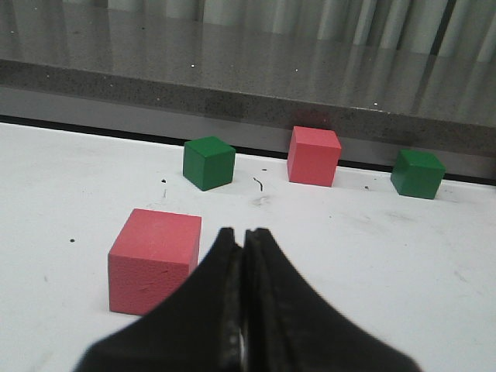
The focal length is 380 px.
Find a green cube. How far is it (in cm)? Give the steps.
Position in the image: (209, 156)
Opposite edges: (209, 136), (209, 188)
Span in pixels = 188 - 136 = 52 px
Real span: about 6.8 cm
Distance from the camera = focal length * real span / span in pixels = 380 * 6.8 / 52 = 49.7 cm
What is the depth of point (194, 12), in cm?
109.9
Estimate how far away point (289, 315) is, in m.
0.072
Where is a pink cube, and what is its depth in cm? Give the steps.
Position in the image: (314, 155)
Opposite edges: (310, 184), (318, 129)
Span in pixels = sqrt((318 - 310)^2 + (184 - 129)^2) = 56 px
Real span: about 8.0 cm
Distance from the camera = focal length * real span / span in pixels = 380 * 8.0 / 56 = 54.3 cm
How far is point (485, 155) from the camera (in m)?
0.569
